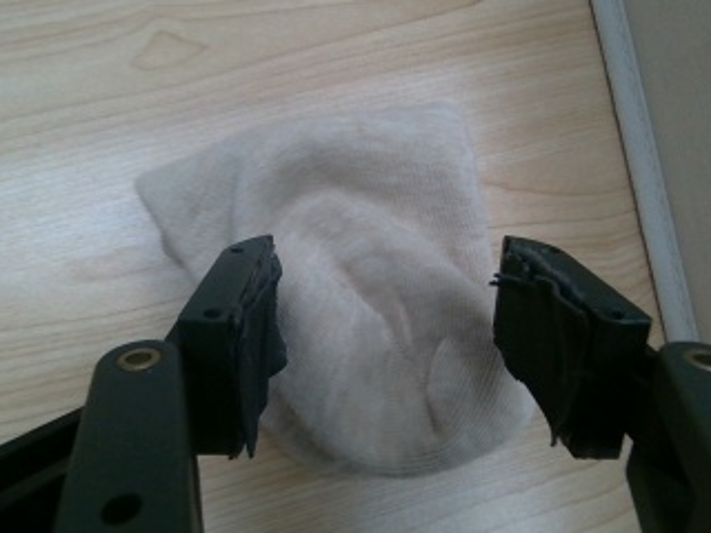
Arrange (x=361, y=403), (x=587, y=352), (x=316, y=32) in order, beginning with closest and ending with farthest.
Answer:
(x=587, y=352) → (x=361, y=403) → (x=316, y=32)

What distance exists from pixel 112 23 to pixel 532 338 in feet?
0.466

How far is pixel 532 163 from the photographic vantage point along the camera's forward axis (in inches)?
6.31

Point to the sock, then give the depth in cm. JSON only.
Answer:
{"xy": [358, 300], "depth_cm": 11.2}

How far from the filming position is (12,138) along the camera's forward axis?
0.130 m

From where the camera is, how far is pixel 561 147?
163mm

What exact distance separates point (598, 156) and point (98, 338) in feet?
0.549

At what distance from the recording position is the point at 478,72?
159mm

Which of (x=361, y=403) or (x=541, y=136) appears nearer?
(x=361, y=403)

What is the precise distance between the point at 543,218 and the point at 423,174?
60 mm

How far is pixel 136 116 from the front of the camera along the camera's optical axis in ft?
0.450

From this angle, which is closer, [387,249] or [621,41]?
[387,249]

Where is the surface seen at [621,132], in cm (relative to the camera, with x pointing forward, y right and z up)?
(16.6, 9.0, 4.6)

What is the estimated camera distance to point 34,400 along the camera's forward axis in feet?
0.415

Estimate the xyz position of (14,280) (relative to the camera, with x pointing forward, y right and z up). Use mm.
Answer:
(128, -93, -4)

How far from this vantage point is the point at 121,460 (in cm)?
5.1

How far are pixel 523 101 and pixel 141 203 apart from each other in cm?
12.5

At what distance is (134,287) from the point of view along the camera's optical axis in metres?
0.134
